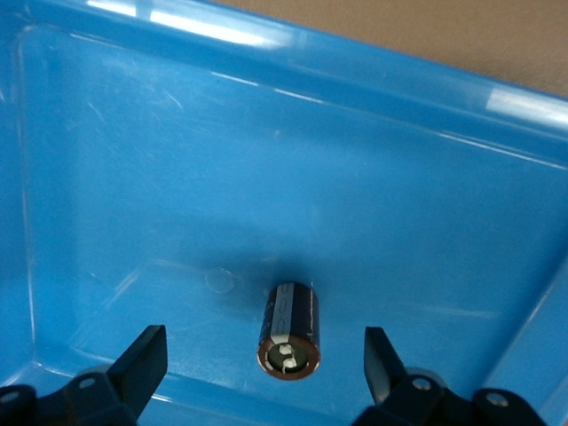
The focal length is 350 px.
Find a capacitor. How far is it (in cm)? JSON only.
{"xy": [288, 355], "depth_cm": 15.9}
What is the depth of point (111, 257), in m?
0.194
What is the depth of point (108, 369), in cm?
11.7
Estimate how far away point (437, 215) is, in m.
0.171
